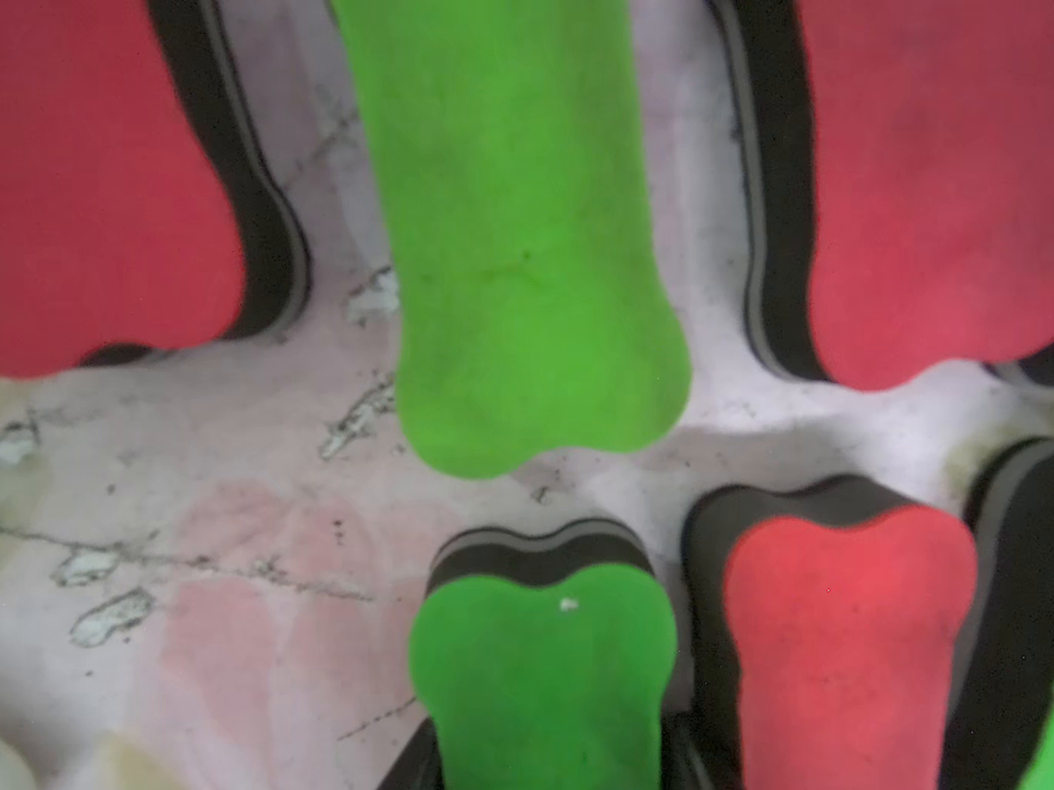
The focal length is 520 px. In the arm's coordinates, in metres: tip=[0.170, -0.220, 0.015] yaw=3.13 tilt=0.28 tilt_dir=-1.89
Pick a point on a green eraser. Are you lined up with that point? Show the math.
Green eraser: pixel (541, 666)
Spot straight below the gripper: (558, 745)
Offset right in the image ≈ -0.003 m
Offset up in the image ≈ 0.027 m
Image right, in the arm's axes = (cos(yaw), sin(yaw)) = (cos(3.13), sin(3.13)) = (-1.000, 0.012)
Image up, in the arm's axes = (-sin(yaw), cos(yaw)) = (-0.012, -1.000)
Move = offset right · image right + offset up · image up = -0.003 · (-1.000, 0.012) + 0.027 · (-0.012, -1.000) = (0.003, -0.027) m
New position = tip + move = (0.170, -0.220) + (0.003, -0.027) = (0.173, -0.247) m
Length of the move = √(0.003² + (-0.027)²) = 0.027 m
Lined up (within 0.02 m)? 0.027 ≥ 0.02, so no
